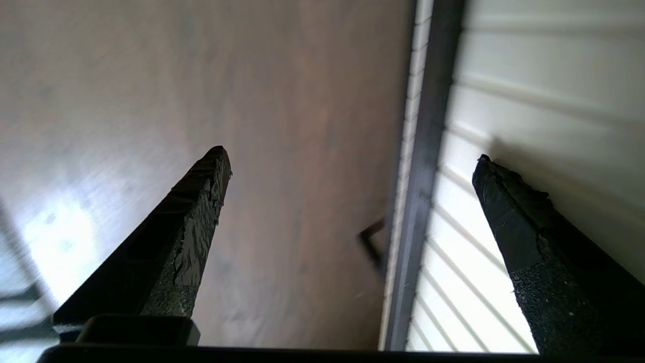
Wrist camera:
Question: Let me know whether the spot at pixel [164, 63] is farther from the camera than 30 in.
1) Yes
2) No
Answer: 2

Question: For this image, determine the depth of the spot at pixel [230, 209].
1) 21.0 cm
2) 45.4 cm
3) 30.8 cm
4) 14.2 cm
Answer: 2

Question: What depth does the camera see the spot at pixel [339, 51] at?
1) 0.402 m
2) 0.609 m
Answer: 1

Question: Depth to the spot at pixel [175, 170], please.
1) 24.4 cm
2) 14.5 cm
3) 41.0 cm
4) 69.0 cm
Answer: 3

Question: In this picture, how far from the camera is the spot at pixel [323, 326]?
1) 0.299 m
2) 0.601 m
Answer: 2

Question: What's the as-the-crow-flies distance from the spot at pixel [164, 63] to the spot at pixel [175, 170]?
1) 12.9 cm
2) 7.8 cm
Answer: 1

